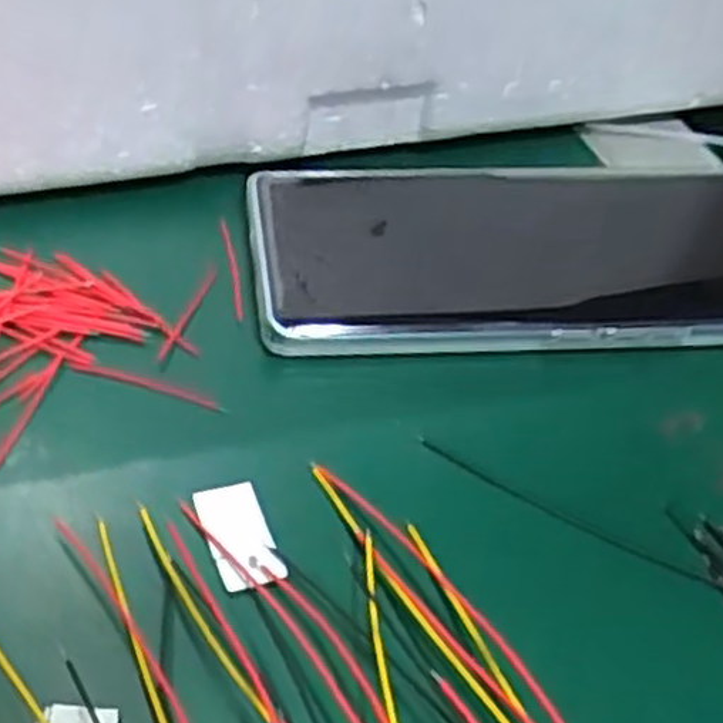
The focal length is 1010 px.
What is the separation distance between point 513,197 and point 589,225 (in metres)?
0.032

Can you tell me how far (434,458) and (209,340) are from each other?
0.073 metres

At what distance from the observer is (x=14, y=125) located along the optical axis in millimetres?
302

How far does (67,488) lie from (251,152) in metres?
0.140

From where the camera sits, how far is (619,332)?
0.307m

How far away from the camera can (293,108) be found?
33.7 cm

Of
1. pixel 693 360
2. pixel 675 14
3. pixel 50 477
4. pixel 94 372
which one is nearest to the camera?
pixel 50 477

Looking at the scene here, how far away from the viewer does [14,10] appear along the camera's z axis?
11.16 inches

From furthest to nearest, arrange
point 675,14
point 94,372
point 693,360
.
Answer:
1. point 675,14
2. point 693,360
3. point 94,372

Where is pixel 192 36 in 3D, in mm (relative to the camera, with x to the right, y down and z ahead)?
(-50, -92, 309)

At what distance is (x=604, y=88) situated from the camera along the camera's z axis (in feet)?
1.238

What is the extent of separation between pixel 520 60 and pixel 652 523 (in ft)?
0.544

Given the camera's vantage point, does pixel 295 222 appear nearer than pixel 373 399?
No

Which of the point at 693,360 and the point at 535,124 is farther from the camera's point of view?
the point at 535,124

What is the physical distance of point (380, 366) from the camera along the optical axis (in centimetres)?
29.4

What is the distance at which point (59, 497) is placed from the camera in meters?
0.246

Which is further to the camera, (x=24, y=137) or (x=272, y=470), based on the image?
(x=24, y=137)

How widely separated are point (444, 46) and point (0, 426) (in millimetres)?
184

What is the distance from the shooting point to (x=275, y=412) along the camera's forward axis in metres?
0.278

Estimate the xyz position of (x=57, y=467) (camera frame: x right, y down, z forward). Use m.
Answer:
(-0.078, 0.027, 0.253)

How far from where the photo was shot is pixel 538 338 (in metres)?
0.304

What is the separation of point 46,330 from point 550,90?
0.190m

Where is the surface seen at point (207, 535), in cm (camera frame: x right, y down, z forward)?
(-3.8, 4.2, 24.1)
